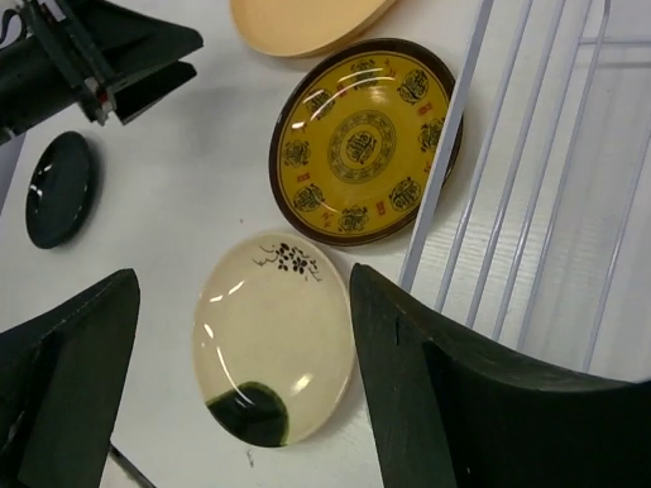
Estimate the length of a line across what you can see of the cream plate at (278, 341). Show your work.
True size ≈ 15.0 cm
Opposite edges: (273, 233), (273, 446)
Apparent size = 446 − 233 = 213 px
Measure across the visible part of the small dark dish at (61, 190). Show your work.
True size ≈ 14.7 cm
Opposite edges: (43, 248), (81, 135)
Apparent size = √((81 − 43)² + (248 − 135)²) = 119 px
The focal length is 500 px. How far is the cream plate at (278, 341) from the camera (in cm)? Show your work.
Distance from the camera = focal length × true size ÷ apparent size = 500 × 15.0 ÷ 213 = 35.2 cm
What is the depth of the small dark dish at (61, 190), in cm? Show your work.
Distance from the camera = focal length × true size ÷ apparent size = 500 × 14.7 ÷ 119 = 61.8 cm
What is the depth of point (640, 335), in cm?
23.6
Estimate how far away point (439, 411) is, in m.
0.077
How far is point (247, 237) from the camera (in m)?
0.415
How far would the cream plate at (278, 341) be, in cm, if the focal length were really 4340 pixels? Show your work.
Distance from the camera = focal length × true size ÷ apparent size = 4340 × 15.0 ÷ 213 = 305.6 cm
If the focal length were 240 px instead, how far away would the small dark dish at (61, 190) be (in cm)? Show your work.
Distance from the camera = focal length × true size ÷ apparent size = 240 × 14.7 ÷ 119 = 29.6 cm
